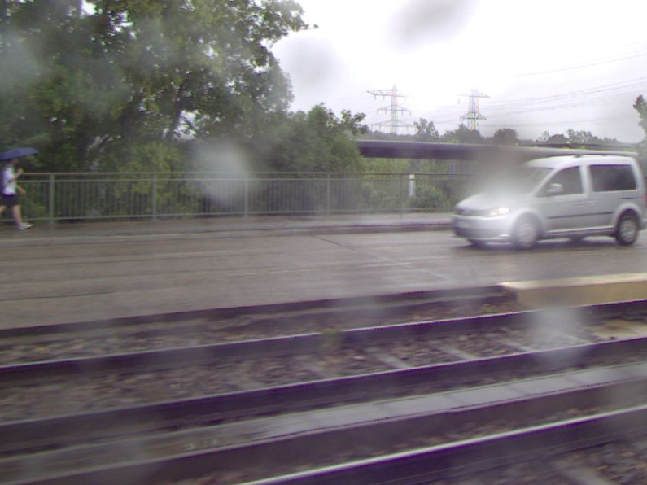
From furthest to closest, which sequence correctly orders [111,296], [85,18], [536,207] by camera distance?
[85,18], [536,207], [111,296]

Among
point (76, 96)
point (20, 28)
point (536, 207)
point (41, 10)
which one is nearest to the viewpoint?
point (536, 207)

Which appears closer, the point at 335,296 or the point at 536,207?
the point at 335,296

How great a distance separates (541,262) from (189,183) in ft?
48.9

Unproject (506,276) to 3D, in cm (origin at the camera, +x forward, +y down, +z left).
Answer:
(937, 39, -217)

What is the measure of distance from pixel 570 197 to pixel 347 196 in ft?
40.7

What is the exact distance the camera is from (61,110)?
24.5 metres

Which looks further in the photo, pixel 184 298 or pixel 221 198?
pixel 221 198

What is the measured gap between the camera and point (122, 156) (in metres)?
23.6

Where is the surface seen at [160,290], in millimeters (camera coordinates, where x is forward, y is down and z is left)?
(9483, 512, 1817)

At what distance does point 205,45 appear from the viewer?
24.9 meters

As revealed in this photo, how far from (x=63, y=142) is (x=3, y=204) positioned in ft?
23.6

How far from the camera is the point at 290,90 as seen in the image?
29.4 meters

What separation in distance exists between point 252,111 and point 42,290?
17.8 metres

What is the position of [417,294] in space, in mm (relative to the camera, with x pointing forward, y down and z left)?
(8810, 547, -1050)

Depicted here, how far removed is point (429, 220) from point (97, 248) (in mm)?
8836

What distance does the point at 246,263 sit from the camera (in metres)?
12.3

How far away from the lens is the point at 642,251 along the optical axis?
13390 mm

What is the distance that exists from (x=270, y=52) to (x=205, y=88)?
3298 mm

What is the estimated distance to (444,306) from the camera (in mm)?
8767

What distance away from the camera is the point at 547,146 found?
4840 cm

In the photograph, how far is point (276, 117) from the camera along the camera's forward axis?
81.0ft

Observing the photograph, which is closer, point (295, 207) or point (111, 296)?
point (111, 296)
